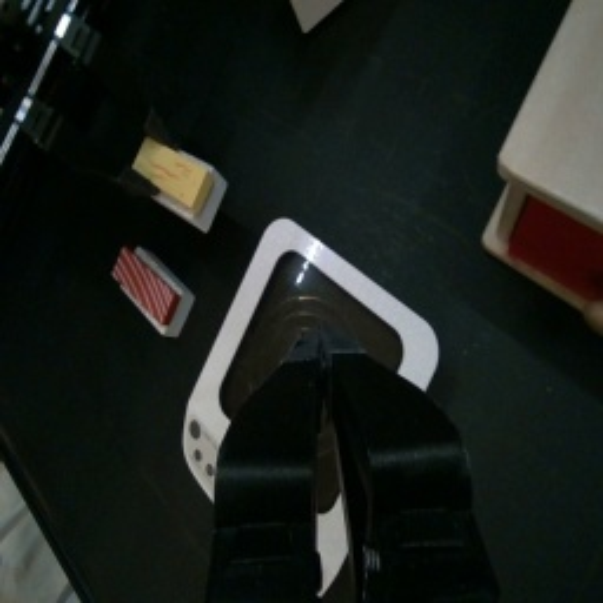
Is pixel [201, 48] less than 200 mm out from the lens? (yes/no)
no
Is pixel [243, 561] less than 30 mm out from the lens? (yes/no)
no
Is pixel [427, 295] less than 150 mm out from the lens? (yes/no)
no
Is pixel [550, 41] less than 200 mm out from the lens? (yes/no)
no
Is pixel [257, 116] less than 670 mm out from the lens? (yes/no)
yes
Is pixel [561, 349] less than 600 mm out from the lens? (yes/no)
yes
